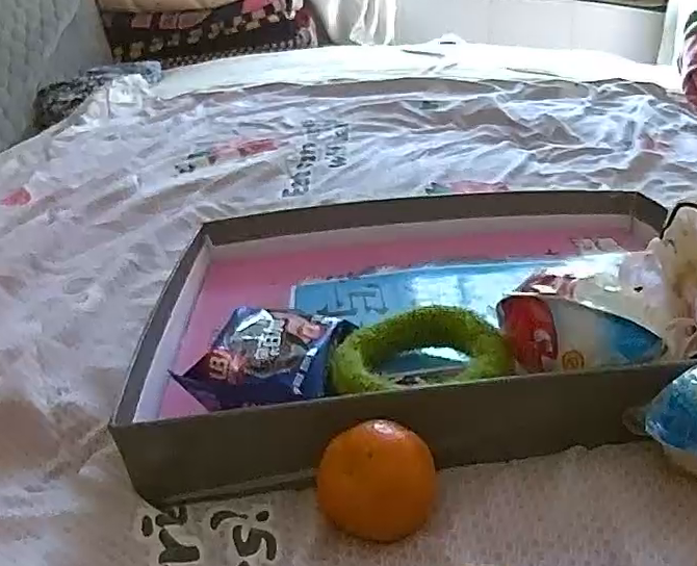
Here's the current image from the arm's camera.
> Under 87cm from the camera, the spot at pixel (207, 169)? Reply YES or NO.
YES
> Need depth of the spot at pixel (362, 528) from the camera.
The distance between the lens and the spot at pixel (362, 528) is 19.5cm.
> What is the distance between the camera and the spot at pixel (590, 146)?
The camera's distance to the spot at pixel (590, 146) comes out to 66.1cm.
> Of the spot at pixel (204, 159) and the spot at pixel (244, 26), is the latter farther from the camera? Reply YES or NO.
YES
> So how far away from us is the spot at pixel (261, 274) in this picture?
From the viewpoint of this photo, the spot at pixel (261, 274) is 40.5cm away.
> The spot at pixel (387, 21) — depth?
The depth of the spot at pixel (387, 21) is 260.6cm.
